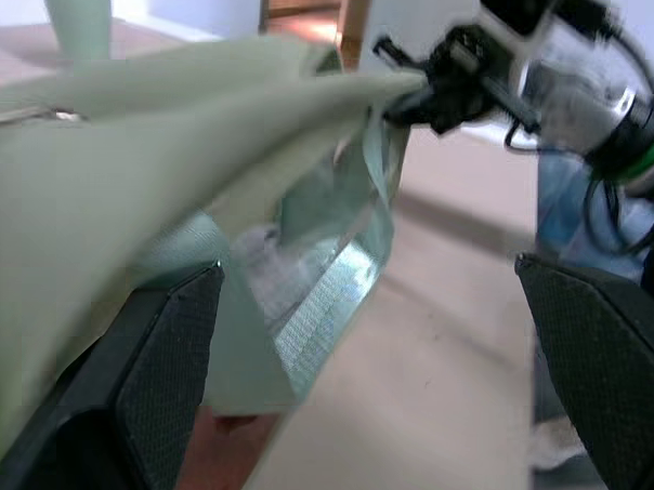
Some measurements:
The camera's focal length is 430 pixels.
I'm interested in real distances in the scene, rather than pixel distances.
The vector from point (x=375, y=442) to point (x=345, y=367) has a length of 0.047 m.
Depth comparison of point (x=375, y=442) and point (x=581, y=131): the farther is point (x=581, y=131).
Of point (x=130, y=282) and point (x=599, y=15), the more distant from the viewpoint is point (x=599, y=15).
